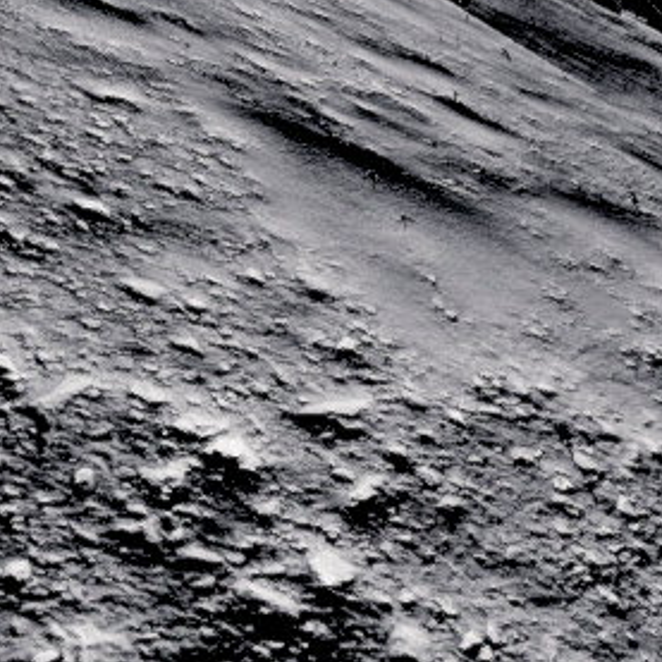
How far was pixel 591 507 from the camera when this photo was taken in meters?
1.81

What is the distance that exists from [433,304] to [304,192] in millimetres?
667

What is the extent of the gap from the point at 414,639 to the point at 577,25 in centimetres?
7857

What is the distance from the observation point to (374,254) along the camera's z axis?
249cm

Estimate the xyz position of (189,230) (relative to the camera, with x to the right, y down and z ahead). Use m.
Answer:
(-0.38, -0.29, 2.17)

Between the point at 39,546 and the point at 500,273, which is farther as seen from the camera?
the point at 500,273

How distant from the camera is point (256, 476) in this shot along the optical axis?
1.51 m

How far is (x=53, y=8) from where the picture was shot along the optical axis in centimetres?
326

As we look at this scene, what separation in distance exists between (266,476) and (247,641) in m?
0.35

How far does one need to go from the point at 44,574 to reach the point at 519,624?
819mm

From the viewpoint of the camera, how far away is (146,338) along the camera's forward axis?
1.72 metres

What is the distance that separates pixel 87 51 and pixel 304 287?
61.4 inches

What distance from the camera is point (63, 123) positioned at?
7.92ft

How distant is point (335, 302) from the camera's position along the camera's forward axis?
2.15 metres

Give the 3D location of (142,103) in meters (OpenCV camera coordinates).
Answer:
(-0.67, -0.83, 2.78)

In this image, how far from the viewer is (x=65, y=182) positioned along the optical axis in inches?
83.8

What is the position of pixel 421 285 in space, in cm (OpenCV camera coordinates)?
(30, -16, 244)

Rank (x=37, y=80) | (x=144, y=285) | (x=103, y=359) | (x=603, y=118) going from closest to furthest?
(x=103, y=359) < (x=144, y=285) < (x=37, y=80) < (x=603, y=118)

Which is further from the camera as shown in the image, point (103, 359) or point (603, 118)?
point (603, 118)

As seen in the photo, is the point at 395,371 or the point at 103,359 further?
the point at 395,371

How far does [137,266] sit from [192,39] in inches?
85.0

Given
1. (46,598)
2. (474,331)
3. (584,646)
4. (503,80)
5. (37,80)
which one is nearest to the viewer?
(46,598)

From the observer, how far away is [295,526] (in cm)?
144
